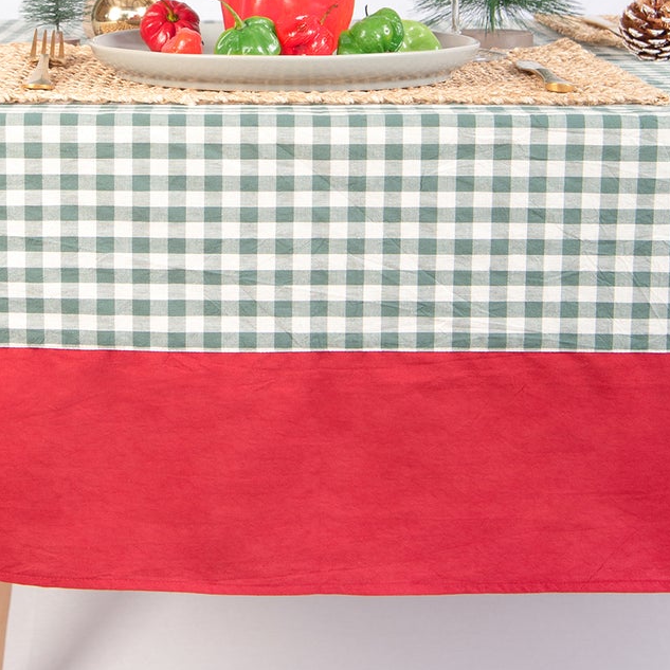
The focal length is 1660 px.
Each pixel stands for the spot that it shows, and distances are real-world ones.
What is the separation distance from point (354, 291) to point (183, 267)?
0.41ft

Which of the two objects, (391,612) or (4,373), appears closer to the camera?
(4,373)

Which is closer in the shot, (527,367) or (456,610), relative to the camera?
(527,367)

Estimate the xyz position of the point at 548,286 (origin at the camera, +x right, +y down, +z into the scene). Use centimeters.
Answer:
(15, -4, 123)

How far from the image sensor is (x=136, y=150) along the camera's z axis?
3.90 feet

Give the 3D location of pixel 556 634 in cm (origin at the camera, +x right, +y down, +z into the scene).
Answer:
(30, 41, 235)

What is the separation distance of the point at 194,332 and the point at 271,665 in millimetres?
1097

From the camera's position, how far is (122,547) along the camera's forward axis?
1254 millimetres

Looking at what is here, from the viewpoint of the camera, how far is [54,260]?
3.96 ft

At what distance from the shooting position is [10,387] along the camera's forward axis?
1228 mm

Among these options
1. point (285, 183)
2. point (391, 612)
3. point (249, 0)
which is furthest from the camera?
point (391, 612)

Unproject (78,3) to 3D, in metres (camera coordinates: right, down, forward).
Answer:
(-0.27, -0.35, 1.74)

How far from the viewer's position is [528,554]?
128 cm

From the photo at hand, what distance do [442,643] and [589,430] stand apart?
112 cm

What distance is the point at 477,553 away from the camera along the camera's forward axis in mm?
1274

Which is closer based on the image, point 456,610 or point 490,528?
point 490,528

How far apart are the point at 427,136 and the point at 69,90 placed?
0.94 feet

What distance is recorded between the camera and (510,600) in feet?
8.03

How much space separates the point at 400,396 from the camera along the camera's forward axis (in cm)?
124

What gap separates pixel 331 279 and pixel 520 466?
0.20 m

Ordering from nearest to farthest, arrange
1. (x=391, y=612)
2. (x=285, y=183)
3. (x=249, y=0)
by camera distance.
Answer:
1. (x=285, y=183)
2. (x=249, y=0)
3. (x=391, y=612)

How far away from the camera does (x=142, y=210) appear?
3.94 feet

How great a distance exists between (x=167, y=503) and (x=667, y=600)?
4.47 ft
